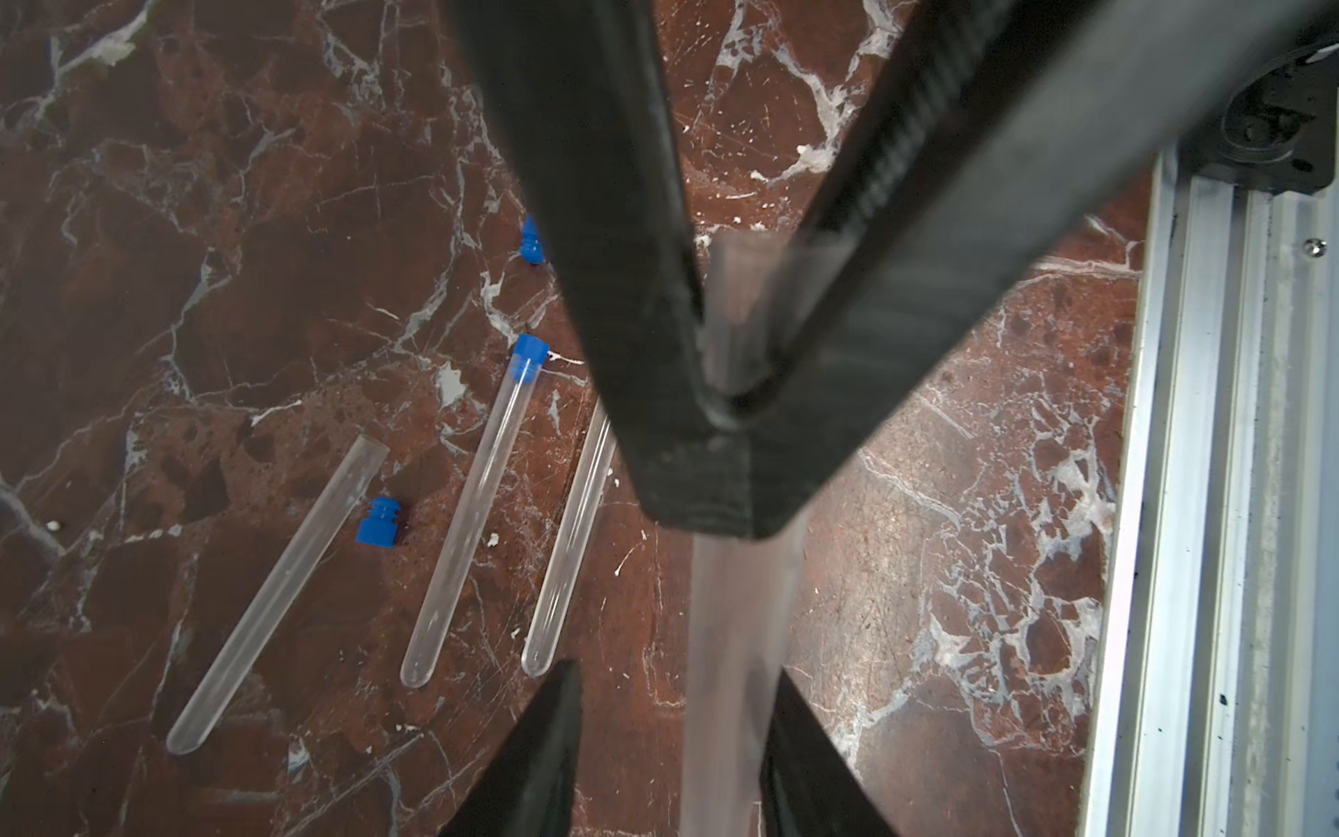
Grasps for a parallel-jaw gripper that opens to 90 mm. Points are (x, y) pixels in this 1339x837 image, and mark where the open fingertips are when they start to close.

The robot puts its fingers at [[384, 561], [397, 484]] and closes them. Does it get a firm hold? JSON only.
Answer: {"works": true}

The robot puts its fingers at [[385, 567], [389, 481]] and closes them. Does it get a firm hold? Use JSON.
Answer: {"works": true}

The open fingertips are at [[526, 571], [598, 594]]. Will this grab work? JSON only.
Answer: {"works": true}

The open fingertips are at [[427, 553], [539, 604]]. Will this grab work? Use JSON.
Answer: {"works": false, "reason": "finger_hits_object"}

